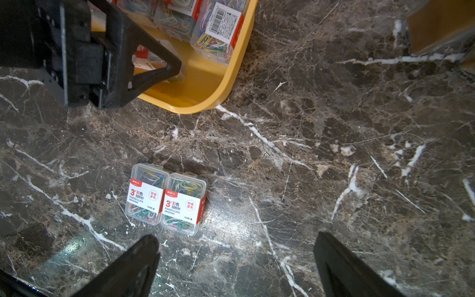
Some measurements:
[INFO] the shallow yellow plastic storage tub at x=195, y=95 horizontal offset from tool tip: 5.6 cm to the left
[INFO] remaining fingertip advance to the shallow yellow plastic storage tub at x=195, y=95: 16.2 cm
